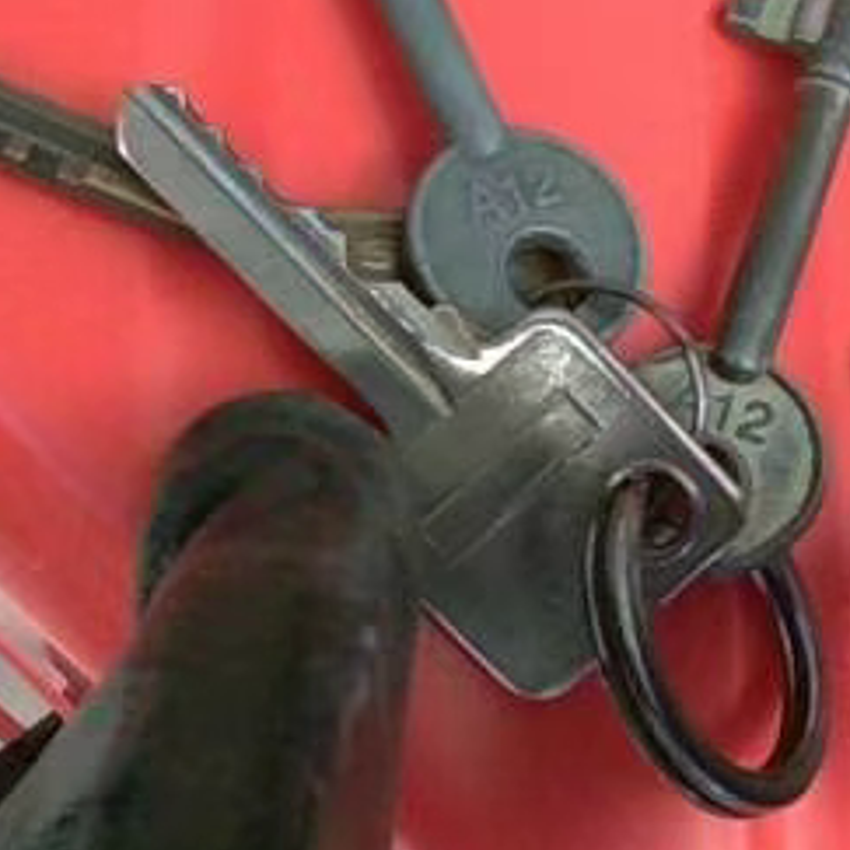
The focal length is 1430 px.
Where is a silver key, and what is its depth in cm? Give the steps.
Pixel: (522, 425)
Endpoints: (140, 88), (587, 551)
Size in pixels = √((587 - 140)² + (551 - 88)²) = 644 px
True size ≈ 4.6 cm
Distance from the camera = focal length × true size / size in pixels = 1430 × 4.6 / 644 = 10.2 cm
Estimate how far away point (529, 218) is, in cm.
11.2
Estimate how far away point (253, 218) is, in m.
0.101
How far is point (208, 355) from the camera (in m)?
0.105
